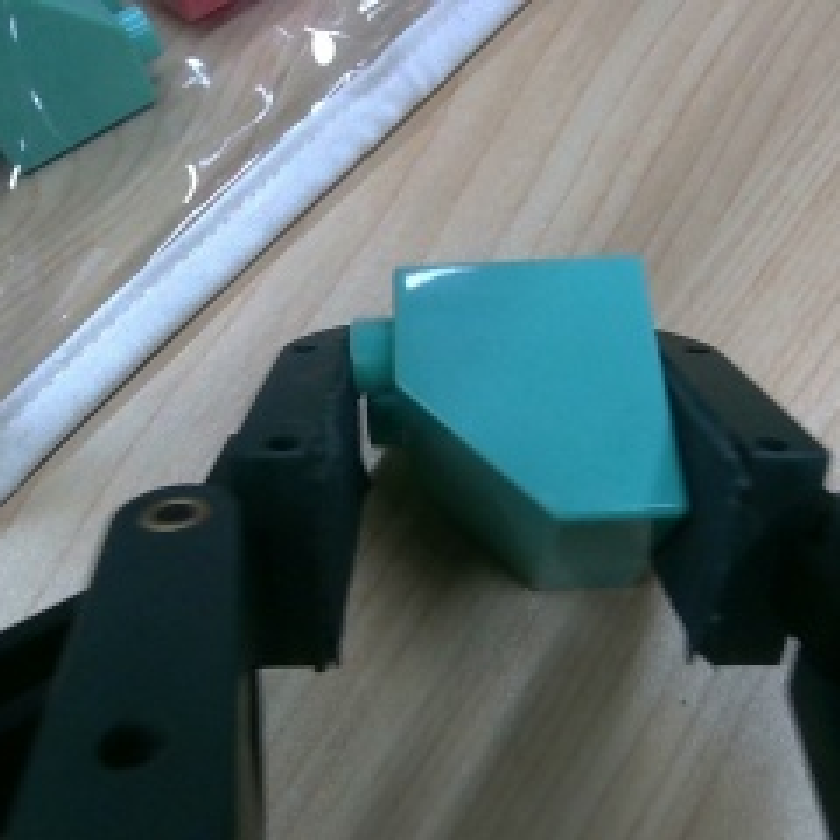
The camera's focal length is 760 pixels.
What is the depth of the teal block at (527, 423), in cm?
8.6
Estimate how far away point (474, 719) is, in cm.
9.7
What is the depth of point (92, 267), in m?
0.128
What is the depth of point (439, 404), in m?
0.079
